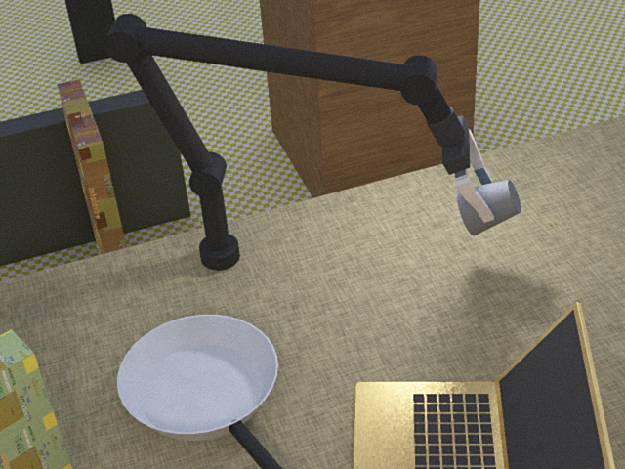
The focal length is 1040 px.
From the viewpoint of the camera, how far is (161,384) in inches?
62.81

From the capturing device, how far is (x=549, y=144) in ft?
6.65

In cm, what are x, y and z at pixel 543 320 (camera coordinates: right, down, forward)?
(36.9, 13.8, 165.7)

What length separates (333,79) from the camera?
1529mm

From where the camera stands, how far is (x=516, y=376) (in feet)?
4.92

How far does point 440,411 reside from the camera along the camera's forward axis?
4.951ft

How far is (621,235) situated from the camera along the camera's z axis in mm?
1805

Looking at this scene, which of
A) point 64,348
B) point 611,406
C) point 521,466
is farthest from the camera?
point 64,348

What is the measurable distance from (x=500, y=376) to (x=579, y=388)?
208 mm

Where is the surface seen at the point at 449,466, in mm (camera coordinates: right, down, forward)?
(190, 321, 1435)

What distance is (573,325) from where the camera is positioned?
141.8cm

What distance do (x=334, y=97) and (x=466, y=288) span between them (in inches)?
48.82

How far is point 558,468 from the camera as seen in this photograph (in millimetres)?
1313

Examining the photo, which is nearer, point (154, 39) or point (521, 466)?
point (521, 466)

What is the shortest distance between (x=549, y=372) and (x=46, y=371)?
771mm

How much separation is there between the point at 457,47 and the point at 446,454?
1684 mm

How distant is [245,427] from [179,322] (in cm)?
24.9

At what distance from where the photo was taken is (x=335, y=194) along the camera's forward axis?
194.1cm

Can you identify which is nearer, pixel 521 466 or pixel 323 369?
pixel 521 466

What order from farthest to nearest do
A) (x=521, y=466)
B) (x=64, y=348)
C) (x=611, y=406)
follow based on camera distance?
(x=64, y=348)
(x=611, y=406)
(x=521, y=466)

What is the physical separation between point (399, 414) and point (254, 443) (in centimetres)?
22.3

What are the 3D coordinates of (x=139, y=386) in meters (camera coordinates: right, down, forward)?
(-0.263, 0.231, 1.589)

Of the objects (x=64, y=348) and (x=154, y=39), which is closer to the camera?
(x=154, y=39)
